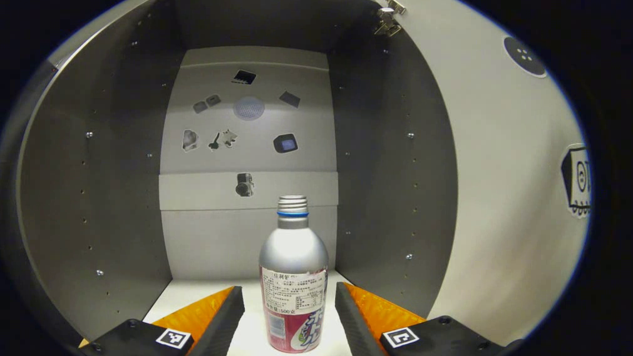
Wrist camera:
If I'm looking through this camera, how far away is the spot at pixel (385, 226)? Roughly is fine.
about 10 inches

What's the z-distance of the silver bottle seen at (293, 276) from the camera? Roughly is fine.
about 6 inches

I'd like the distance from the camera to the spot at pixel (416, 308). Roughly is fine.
about 7 inches

